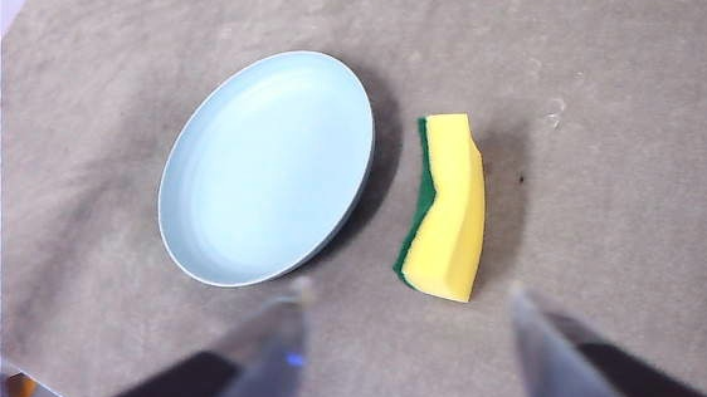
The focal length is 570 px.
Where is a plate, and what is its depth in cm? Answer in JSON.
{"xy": [267, 168], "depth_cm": 46.5}
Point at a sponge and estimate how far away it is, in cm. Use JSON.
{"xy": [440, 254], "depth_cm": 30.6}
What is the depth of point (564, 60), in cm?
39.4
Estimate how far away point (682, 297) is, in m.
0.305
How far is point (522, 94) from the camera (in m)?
0.397
